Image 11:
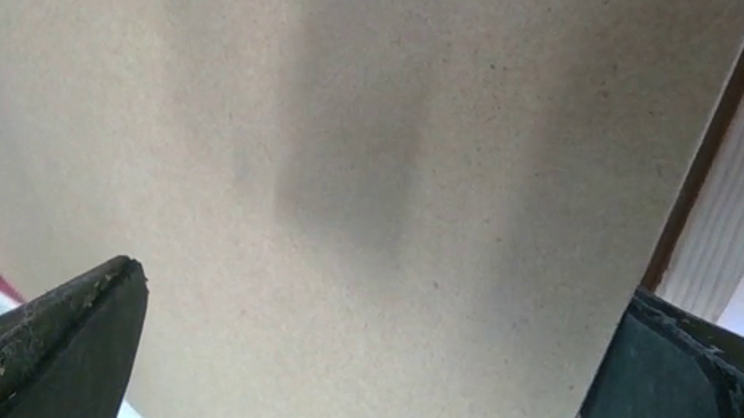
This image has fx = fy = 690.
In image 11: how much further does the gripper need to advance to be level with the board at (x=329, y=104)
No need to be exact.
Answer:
It's 4 cm.
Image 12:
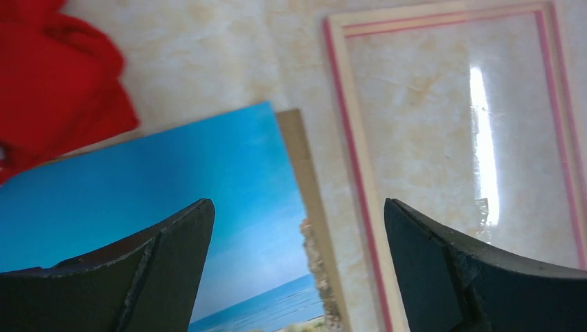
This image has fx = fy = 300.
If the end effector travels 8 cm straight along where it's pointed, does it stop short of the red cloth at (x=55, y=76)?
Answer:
yes
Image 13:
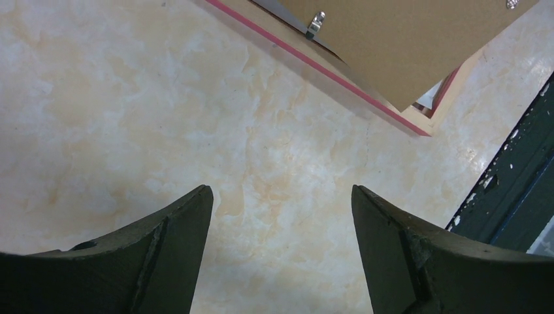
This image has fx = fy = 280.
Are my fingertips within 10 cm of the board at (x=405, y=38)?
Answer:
no
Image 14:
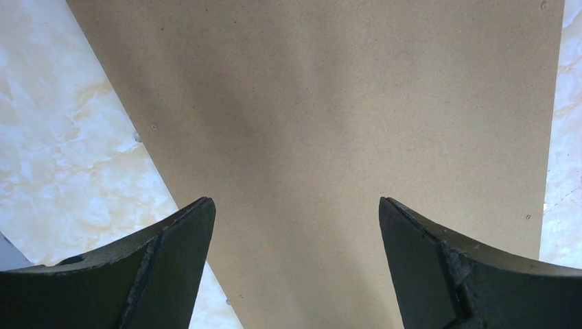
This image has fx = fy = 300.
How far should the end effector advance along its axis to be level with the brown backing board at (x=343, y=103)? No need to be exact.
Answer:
Still 9 cm.
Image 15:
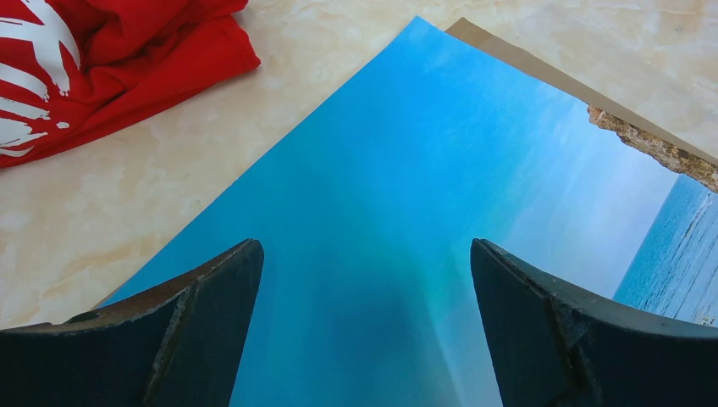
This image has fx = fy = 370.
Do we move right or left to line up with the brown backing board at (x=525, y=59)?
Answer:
right
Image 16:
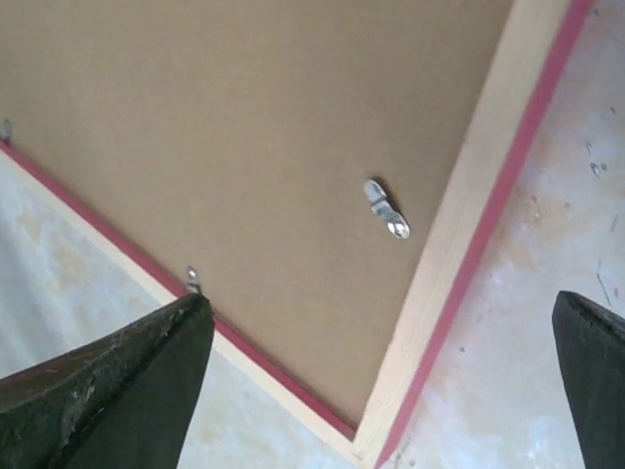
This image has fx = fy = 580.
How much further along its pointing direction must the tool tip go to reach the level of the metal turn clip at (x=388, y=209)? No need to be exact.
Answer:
7 cm in the pointing direction.
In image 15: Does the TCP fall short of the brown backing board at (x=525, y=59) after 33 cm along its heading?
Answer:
no
